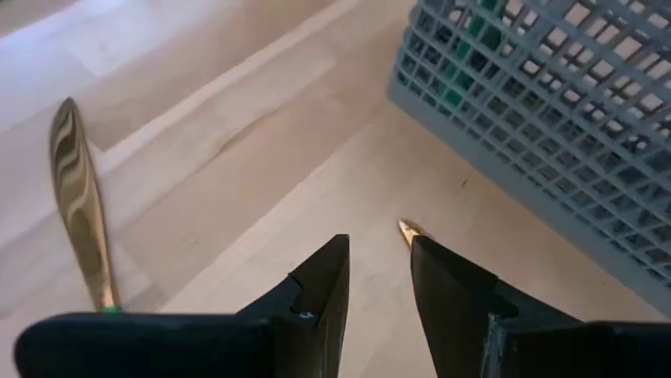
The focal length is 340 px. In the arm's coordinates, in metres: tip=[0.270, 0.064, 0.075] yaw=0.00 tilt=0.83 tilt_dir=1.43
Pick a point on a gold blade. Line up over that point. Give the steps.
Gold blade: pixel (81, 206)
Where the gripper would land: (336, 297)
Gap right in the picture ≈ -0.139 m
Gap up in the picture ≈ 0.044 m
Picture right, in the arm's axes = (cos(yaw), sin(yaw)) = (cos(0.00), sin(0.00)) = (1.000, 0.000)
Picture up, in the arm's axes = (-sin(yaw), cos(yaw)) = (0.000, 1.000)
Move = gap right × picture right + gap up × picture up = -0.139 × (1.000, 0.000) + 0.044 × (0.000, 1.000) = (-0.139, 0.044) m
Goal = tip + move = (0.270, 0.064) + (-0.139, 0.044) = (0.131, 0.108) m
Length of the move = √((-0.139)² + 0.044²) = 0.146 m
Already lined up (within 0.02 m)? 0.146 ≥ 0.02, so no
